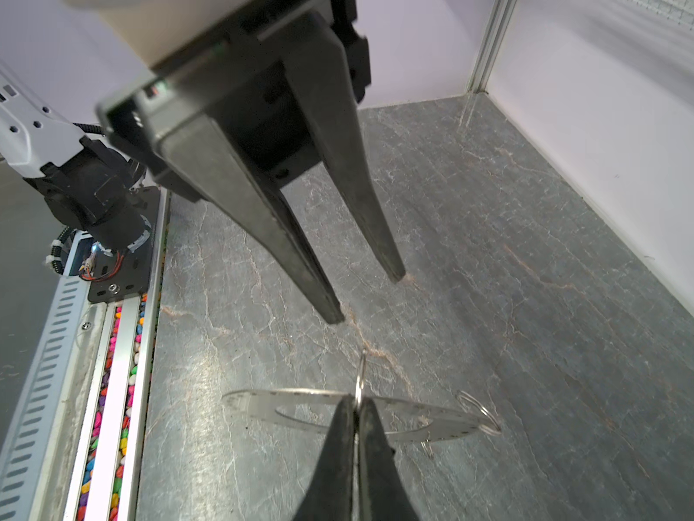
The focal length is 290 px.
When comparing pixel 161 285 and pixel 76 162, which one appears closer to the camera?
pixel 76 162

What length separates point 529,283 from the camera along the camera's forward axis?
42.0 centimetres

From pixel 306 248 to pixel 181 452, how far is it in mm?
307

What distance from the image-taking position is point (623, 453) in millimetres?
312

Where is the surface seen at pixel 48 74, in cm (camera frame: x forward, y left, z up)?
(54.5, 55.4, 32.4)

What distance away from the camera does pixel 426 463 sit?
0.308 m

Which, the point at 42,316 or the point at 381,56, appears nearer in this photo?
the point at 42,316

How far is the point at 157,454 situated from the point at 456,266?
1.384 feet

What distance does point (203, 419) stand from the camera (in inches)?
13.00

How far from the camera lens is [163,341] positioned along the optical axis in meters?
0.376

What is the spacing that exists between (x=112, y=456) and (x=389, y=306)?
342 mm

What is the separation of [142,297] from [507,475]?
1.594ft

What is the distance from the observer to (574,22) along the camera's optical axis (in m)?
0.495

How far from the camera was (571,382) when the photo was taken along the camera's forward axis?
349mm

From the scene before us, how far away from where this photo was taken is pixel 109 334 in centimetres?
38.3

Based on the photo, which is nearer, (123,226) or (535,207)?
(123,226)

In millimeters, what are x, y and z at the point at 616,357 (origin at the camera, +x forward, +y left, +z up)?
(364, -340, -114)
